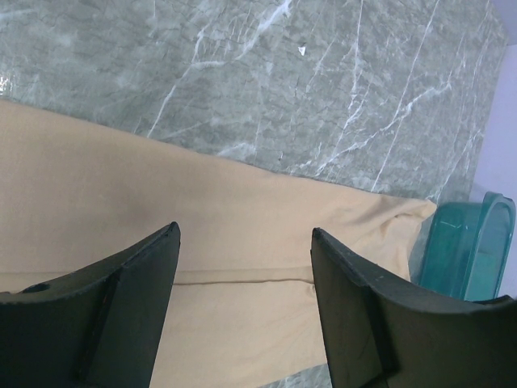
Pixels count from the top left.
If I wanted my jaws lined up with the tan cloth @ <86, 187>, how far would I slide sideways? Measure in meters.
left by 0.105m
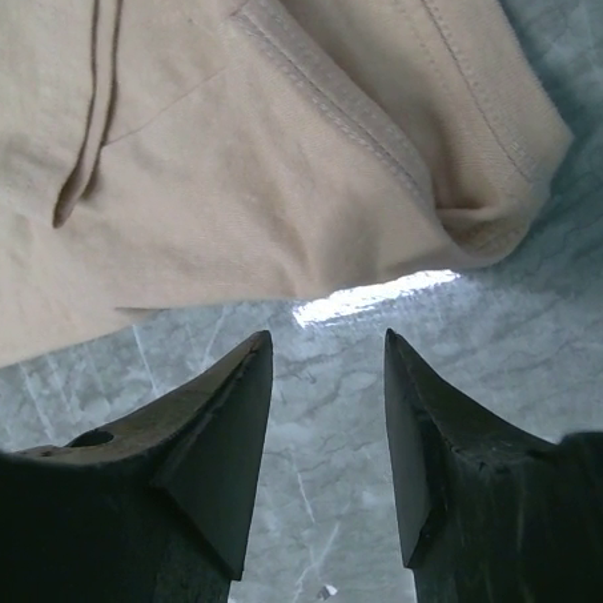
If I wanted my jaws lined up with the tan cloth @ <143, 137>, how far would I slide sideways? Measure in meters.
left by 0.072m
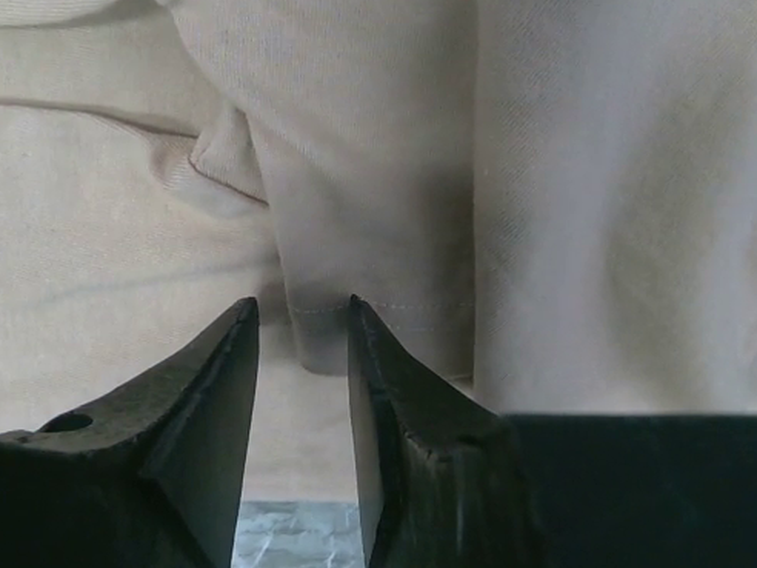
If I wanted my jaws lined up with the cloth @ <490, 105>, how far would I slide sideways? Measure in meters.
right by 0.038m
